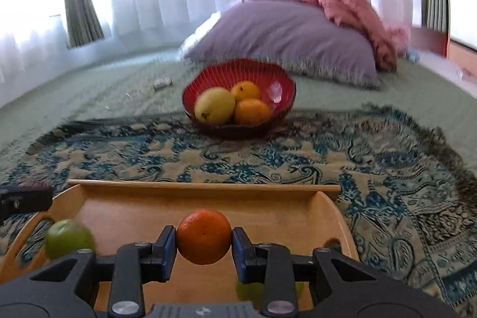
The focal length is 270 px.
**Question:** Using a depth slice that isolates whichever of the orange @ (203, 236) and the yellow fruit @ (215, 105) is nearer, would the slice contain the yellow fruit @ (215, 105)?
**Answer:** no

**Question:** Pulled directly away from the camera, would the orange @ (203, 236) lead the way ahead of the yellow fruit @ (215, 105)?
**Answer:** no

